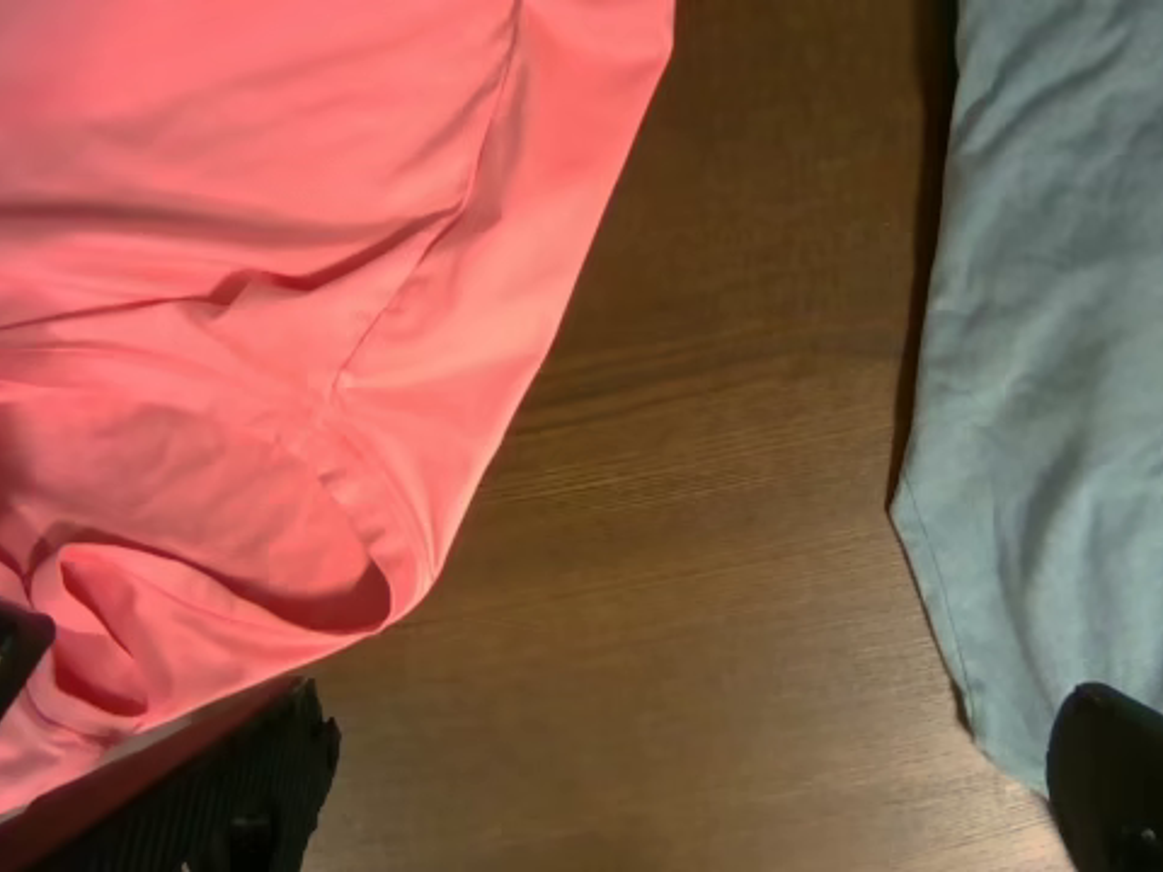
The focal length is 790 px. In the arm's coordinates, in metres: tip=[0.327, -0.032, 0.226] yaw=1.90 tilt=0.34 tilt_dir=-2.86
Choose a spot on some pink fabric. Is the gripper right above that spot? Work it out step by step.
Pink fabric: pixel (267, 192)
Where the gripper would land: (682, 468)
Error right in the image ≈ -0.161 m
Error up in the image ≈ 0.110 m
Image right, in the arm's axes = (cos(yaw), sin(yaw)) = (cos(1.90), sin(1.90)) = (-0.323, 0.946)
Image up, in the arm's axes = (-sin(yaw), cos(yaw)) = (-0.946, -0.323)
Move = error right × image right + error up × image up = -0.161 × (-0.323, 0.946) + 0.110 × (-0.946, -0.323) = (-0.052, -0.188) m
Goal = tip + move = (0.327, -0.032) + (-0.052, -0.188) = (0.275, -0.220) m
Length of the move = √((-0.052)² + (-0.188)²) = 0.195 m
Lined up (within 0.02 m)? 0.195 ≥ 0.02, so no
